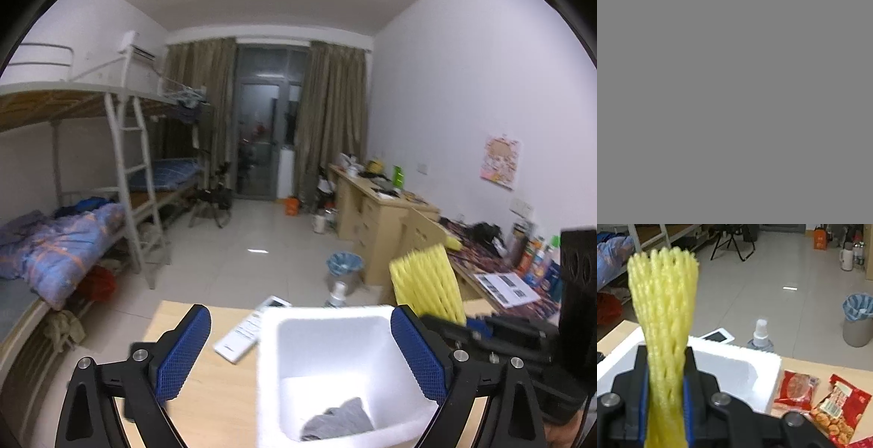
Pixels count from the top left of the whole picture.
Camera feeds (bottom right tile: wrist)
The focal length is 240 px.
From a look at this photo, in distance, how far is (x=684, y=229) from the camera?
241.1 centimetres

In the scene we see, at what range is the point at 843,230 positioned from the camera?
256.9 cm

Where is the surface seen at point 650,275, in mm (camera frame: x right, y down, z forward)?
(-36, -26, 98)

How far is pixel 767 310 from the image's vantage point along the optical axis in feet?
6.28

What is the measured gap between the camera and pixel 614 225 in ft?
5.46

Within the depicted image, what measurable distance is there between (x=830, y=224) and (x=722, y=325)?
1.98 m

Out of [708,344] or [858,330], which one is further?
[858,330]

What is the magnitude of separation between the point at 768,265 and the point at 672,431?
261.3cm

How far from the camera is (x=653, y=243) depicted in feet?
6.06

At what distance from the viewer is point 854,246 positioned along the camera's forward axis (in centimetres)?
229.1

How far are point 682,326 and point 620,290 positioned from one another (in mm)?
2126

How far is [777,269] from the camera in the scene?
2450mm

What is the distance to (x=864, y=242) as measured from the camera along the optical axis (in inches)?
87.57

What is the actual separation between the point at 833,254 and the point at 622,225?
7.844ft

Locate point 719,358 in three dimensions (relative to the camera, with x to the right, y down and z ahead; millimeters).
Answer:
(-15, 23, 246)

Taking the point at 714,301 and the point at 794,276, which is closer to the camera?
the point at 714,301

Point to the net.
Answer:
(664,306)

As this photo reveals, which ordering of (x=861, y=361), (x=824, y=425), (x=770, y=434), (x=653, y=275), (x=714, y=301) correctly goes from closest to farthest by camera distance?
(x=770, y=434)
(x=653, y=275)
(x=824, y=425)
(x=861, y=361)
(x=714, y=301)
